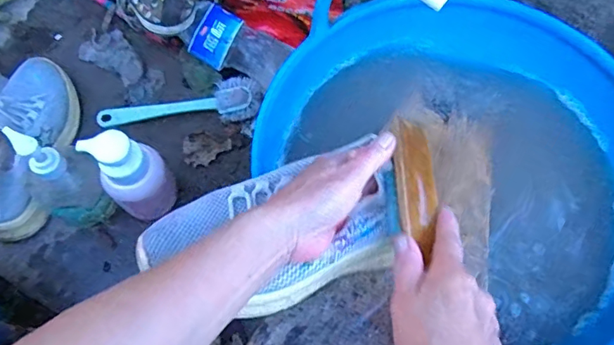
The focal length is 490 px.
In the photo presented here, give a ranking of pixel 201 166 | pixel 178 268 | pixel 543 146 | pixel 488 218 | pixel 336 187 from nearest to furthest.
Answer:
pixel 178 268 → pixel 336 187 → pixel 488 218 → pixel 543 146 → pixel 201 166

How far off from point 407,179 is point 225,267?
157 millimetres

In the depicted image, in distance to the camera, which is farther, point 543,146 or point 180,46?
point 180,46

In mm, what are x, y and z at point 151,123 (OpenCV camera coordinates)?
(-208, -67, 664)

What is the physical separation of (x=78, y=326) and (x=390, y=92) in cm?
41.6

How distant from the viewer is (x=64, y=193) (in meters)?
0.55

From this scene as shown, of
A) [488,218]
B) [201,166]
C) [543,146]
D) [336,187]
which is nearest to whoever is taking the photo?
[336,187]

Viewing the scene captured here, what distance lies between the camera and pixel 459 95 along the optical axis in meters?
0.58

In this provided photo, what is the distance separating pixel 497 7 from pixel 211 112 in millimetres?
378

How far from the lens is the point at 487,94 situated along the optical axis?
1.891ft

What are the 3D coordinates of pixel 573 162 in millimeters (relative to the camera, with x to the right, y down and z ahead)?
(296, -11, 541)

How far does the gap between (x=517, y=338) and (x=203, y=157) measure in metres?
0.41

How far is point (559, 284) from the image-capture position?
1.544 ft

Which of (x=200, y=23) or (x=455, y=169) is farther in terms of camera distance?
(x=200, y=23)

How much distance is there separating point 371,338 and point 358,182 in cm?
12.0

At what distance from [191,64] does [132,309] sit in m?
0.48

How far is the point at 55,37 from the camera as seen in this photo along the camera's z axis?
728 mm

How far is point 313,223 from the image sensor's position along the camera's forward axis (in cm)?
33.0

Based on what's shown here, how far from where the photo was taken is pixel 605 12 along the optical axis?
0.52 meters

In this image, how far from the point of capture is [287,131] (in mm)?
531

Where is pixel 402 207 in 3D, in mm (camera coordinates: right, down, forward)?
(72, 26, 372)

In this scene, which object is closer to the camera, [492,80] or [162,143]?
[492,80]

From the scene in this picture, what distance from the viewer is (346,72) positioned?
56.9 cm
